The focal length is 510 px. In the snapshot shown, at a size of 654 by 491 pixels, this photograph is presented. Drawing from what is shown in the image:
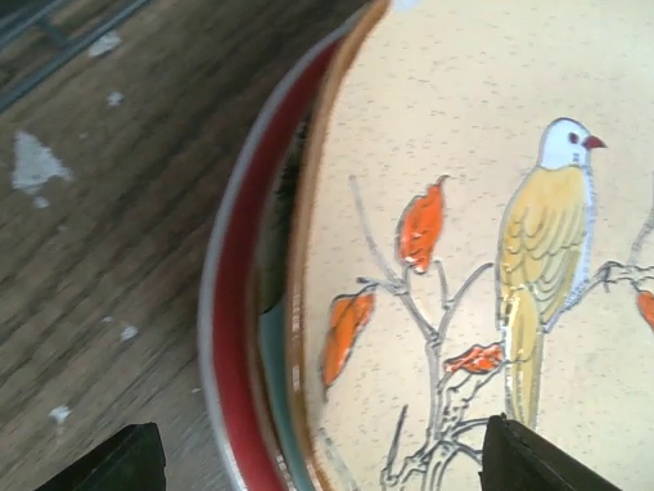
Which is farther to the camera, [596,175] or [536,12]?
[596,175]

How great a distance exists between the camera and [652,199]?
0.178 m

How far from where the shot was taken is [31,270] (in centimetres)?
15.1

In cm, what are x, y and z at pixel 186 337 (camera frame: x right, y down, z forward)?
(-4.7, 3.1, 16.9)

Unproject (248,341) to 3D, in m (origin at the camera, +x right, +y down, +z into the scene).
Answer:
(-0.019, 0.023, 0.120)

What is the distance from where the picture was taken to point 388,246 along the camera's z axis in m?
0.129

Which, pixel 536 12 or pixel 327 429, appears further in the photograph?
pixel 536 12

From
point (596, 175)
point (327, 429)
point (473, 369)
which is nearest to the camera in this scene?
point (327, 429)

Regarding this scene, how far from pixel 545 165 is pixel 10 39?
164 millimetres

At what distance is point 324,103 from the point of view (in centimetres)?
11.4

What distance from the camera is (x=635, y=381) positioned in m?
0.176

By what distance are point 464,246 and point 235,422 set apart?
0.260 feet

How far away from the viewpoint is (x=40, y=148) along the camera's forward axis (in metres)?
0.150

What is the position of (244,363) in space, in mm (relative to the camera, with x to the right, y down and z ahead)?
(-20, 29, 121)

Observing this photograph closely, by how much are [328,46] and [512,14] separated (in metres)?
0.052

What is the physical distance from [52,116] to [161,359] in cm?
8.3

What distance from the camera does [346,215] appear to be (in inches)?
4.69

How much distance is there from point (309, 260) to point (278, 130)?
0.038 meters

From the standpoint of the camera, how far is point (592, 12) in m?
0.155

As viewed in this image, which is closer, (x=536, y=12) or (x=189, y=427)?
(x=536, y=12)

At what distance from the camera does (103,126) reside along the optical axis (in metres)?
0.156

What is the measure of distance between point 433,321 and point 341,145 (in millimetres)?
56

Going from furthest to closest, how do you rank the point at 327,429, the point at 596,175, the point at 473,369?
the point at 596,175, the point at 473,369, the point at 327,429
